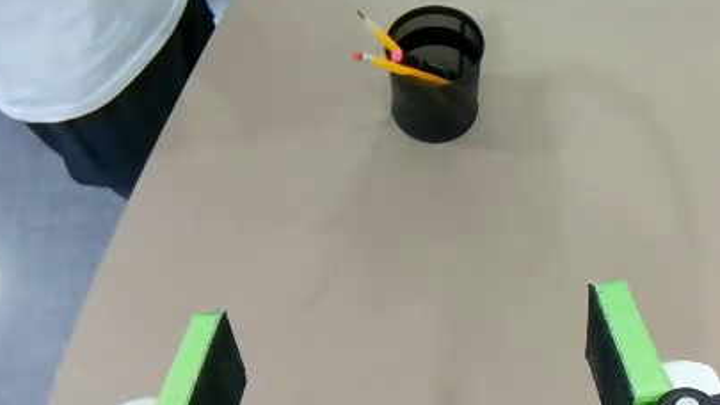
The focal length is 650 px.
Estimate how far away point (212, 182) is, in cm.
58.7
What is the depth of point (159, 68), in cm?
77.8
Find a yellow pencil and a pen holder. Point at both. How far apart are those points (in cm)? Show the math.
Yellow pencil: pixel (383, 36), depth ≈ 53.0 cm
Pen holder: pixel (441, 39), depth ≈ 56.9 cm
Difference in the image plane ≈ 5.1 cm
Depth difference = 56.9 − 53.0 = 3.9 cm
Total distance = √(difference in the image plane² + depth difference²) = √(5.1² + 3.9²) = 6.4 cm
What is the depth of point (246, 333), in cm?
51.9
